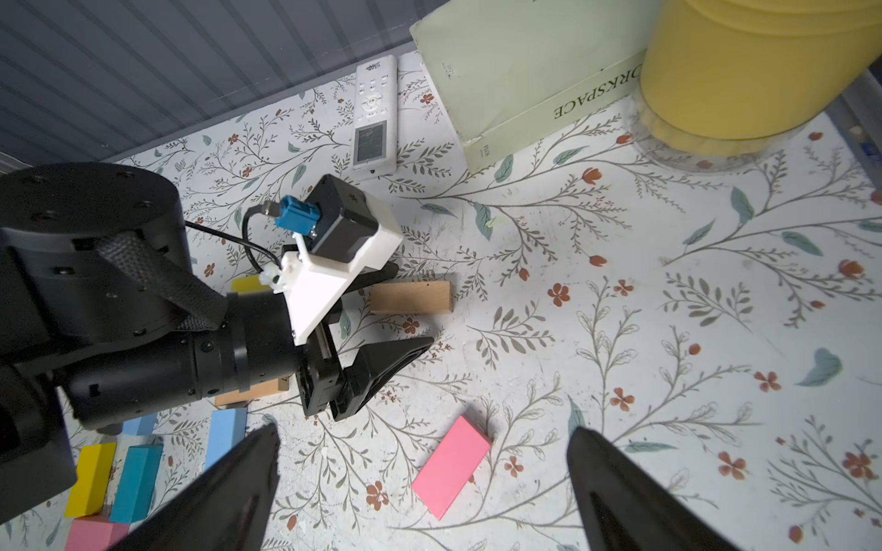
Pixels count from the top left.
Of the pink block at column 452, row 465 and the white remote, which is physically wider?
the white remote
The white remote remains still. In the picture, must the pink block at column 452, row 465 travel down or up to get to it?
up
Suppose the pink block at column 452, row 465 doesn't move. Would the white remote have to travel farther from the camera or closer to the camera to reach it?
closer
